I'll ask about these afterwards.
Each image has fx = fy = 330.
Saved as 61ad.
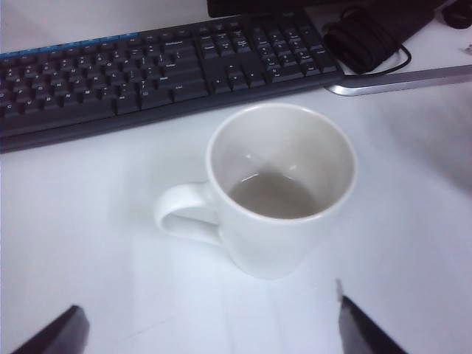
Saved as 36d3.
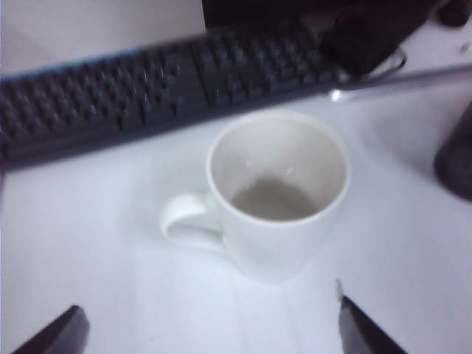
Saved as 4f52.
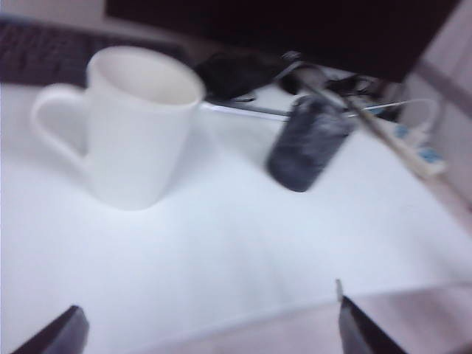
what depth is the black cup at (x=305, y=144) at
~37.9 cm
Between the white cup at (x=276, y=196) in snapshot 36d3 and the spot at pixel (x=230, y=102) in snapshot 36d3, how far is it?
~13.4 cm
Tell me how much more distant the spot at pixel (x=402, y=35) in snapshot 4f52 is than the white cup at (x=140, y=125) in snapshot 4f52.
~32.4 cm
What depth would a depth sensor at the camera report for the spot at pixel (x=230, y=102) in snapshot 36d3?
~36.5 cm
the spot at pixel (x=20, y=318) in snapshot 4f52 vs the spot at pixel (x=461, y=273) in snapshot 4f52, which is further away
The spot at pixel (x=461, y=273) in snapshot 4f52
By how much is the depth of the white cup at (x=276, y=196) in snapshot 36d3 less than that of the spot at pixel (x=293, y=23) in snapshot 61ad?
12.5 cm
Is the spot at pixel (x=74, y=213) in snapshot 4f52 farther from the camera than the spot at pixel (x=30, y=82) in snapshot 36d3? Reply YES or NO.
NO
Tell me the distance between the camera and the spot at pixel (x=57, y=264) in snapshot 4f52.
~25.4 cm
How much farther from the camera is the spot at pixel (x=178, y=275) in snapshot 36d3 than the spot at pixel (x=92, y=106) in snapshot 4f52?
3.9 cm
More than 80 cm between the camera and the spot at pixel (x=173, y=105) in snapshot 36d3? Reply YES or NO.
NO
